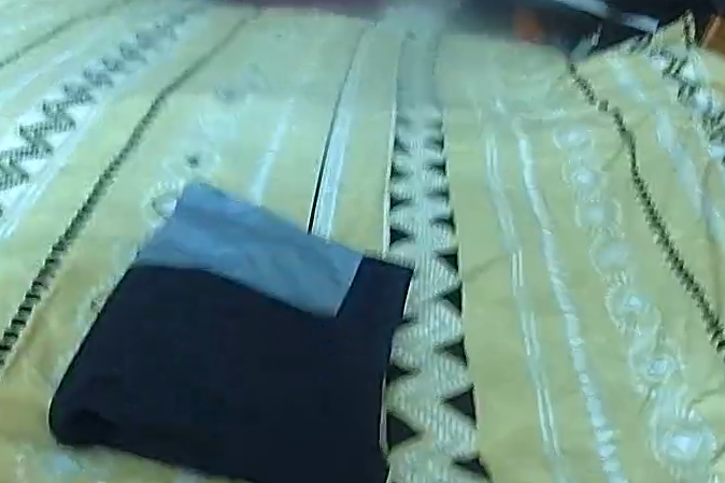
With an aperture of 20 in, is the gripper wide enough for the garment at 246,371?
Yes
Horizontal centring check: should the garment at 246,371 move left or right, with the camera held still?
Right
